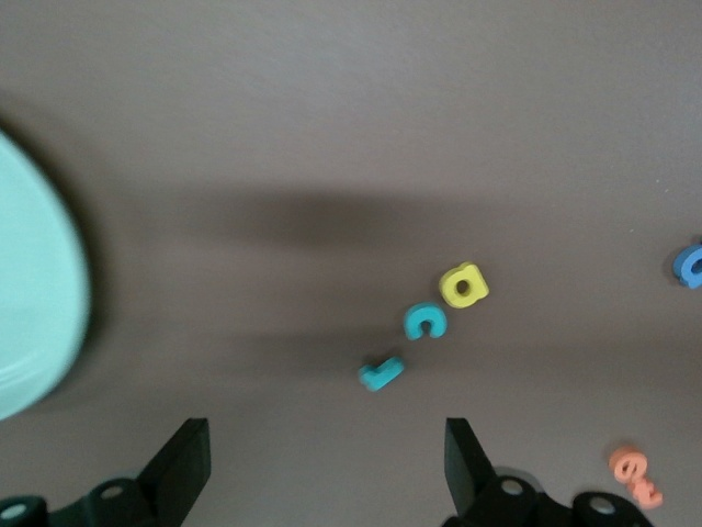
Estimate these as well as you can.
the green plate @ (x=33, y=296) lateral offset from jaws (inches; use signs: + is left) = +7
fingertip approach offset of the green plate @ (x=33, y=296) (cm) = 8
